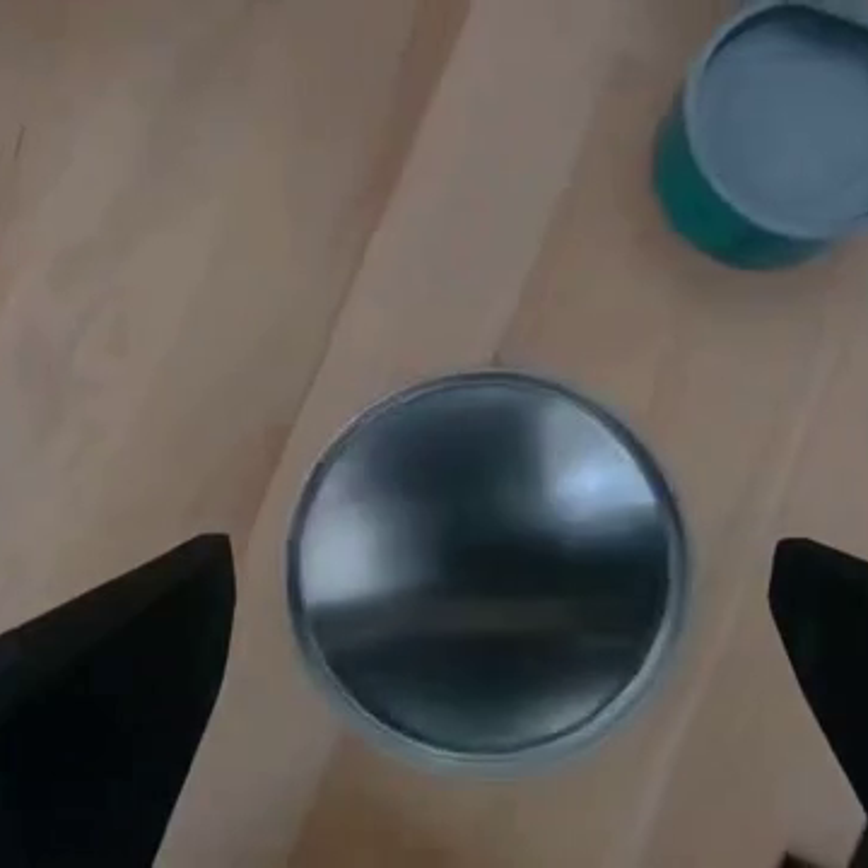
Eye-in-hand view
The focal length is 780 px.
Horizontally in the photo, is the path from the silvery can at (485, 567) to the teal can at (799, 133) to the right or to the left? right
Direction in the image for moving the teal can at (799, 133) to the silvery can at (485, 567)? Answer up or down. down
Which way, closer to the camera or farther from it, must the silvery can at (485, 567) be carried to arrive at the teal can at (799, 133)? farther
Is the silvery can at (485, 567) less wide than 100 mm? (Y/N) Y
